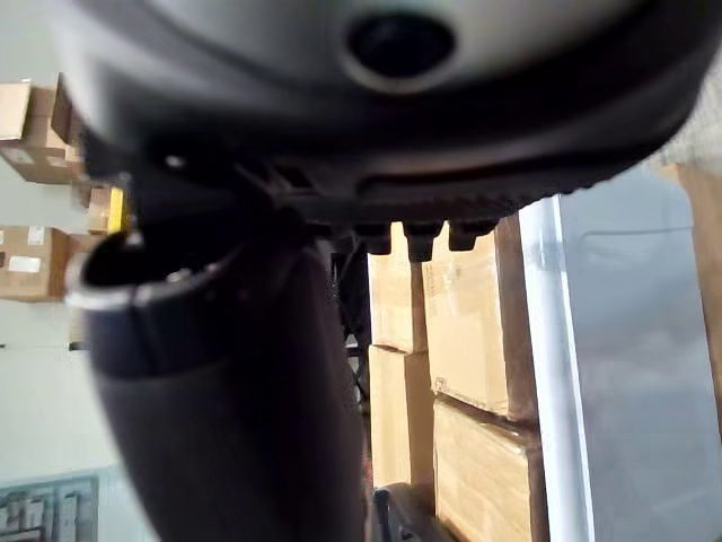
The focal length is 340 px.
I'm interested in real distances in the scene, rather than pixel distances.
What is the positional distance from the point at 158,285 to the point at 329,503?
2.02 inches

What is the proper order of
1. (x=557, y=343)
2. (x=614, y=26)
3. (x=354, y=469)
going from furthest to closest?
1. (x=557, y=343)
2. (x=354, y=469)
3. (x=614, y=26)

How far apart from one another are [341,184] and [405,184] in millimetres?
11

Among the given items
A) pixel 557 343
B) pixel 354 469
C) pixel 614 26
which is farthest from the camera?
pixel 557 343

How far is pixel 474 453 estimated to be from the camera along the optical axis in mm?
340

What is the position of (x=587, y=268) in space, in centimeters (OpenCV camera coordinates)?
(18.2, -0.7, 28.7)

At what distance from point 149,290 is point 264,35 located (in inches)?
1.41

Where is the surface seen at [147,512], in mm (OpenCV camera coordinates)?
(-36, 38, 55)

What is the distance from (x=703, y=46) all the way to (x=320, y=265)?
67 mm

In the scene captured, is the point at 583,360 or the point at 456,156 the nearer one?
the point at 456,156

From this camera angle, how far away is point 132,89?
0.154 feet

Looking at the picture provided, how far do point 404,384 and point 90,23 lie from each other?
18.70 inches

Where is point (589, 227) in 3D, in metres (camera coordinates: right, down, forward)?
(0.186, -0.041, 0.289)

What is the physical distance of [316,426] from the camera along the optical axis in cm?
6.2

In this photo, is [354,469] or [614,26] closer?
[614,26]

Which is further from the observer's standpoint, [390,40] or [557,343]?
[557,343]

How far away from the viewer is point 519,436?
295 millimetres

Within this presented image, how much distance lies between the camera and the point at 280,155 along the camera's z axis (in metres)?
0.053

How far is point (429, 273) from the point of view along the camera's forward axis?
413 mm

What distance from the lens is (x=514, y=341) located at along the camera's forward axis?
1.015ft

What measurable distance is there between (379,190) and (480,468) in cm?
35.2

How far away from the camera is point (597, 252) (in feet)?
0.967

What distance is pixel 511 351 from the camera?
0.309 meters
